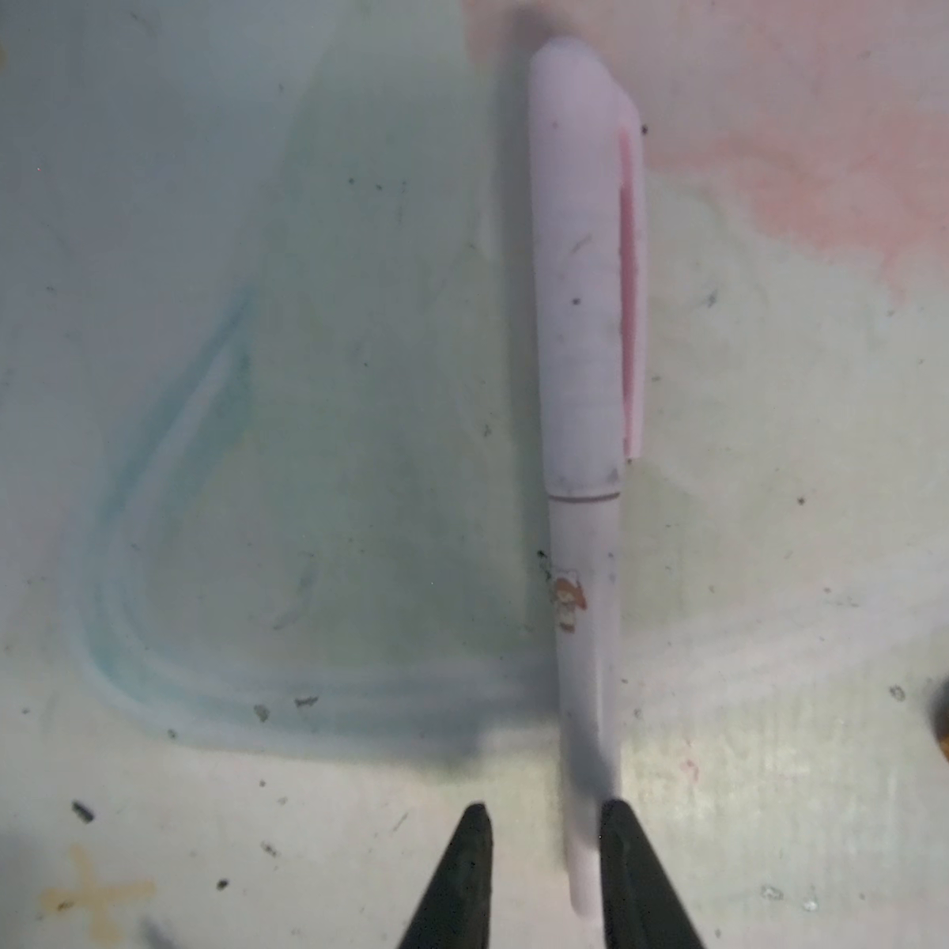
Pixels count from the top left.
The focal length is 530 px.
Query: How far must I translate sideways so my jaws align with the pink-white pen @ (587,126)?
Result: Approximately 7 millimeters right.
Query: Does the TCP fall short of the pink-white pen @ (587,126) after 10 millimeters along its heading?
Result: yes
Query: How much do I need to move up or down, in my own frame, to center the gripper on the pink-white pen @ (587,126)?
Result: The pink-white pen @ (587,126) is 100 millimeters up.
